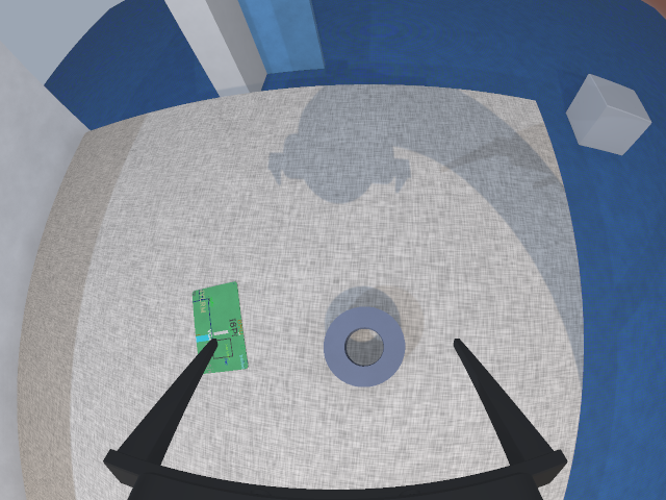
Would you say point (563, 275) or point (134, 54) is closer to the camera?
point (563, 275)

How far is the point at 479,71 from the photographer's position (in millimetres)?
1165

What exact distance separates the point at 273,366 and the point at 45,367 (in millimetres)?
395

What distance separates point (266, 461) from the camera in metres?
0.226

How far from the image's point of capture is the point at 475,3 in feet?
4.615

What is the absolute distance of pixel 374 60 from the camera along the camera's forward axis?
1.259 meters

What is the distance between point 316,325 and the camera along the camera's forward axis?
26.3 centimetres

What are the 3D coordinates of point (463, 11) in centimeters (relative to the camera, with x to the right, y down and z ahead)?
(82.6, -150.5, 137.0)

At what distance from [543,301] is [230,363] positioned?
304mm

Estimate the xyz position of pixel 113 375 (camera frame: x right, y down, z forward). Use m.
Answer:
(-0.260, 0.149, 0.271)

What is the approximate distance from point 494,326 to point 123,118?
82.63 inches

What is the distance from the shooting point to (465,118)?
31.6 centimetres

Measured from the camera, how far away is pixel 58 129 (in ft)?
1.234

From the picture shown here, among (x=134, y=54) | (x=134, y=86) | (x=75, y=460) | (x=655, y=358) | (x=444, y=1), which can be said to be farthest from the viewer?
(x=134, y=54)

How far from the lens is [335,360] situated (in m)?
0.233

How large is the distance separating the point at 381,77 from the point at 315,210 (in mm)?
1198

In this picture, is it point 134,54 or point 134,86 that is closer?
point 134,86
